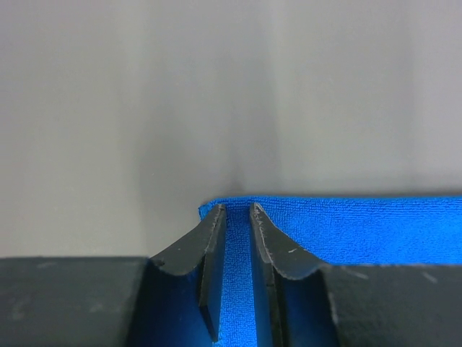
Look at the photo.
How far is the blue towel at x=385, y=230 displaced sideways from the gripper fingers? 8.4 cm to the right
